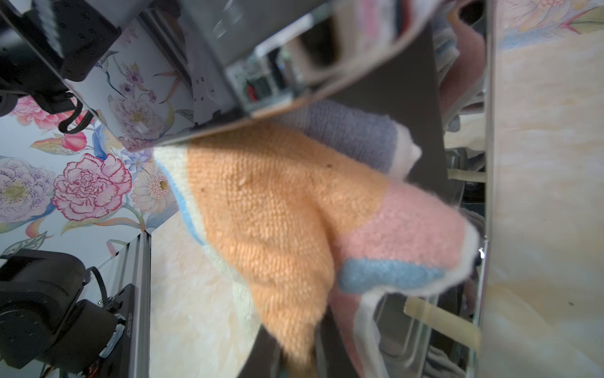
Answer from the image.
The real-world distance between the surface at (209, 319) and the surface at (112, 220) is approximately 46 centimeters.
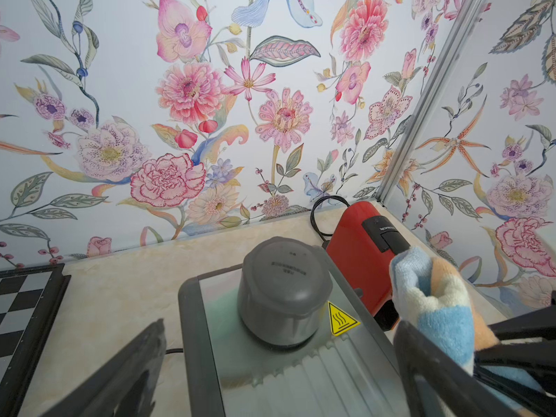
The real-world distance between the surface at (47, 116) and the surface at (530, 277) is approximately 107 centimeters.
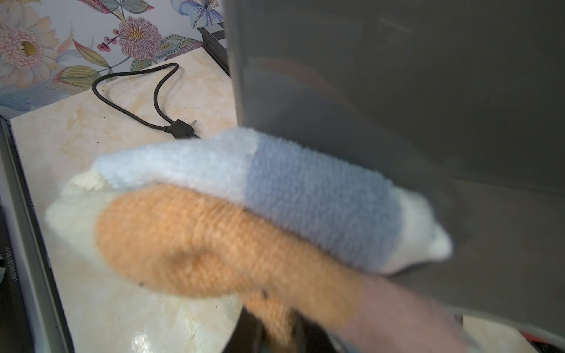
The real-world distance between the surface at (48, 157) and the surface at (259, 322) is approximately 42 centimeters.
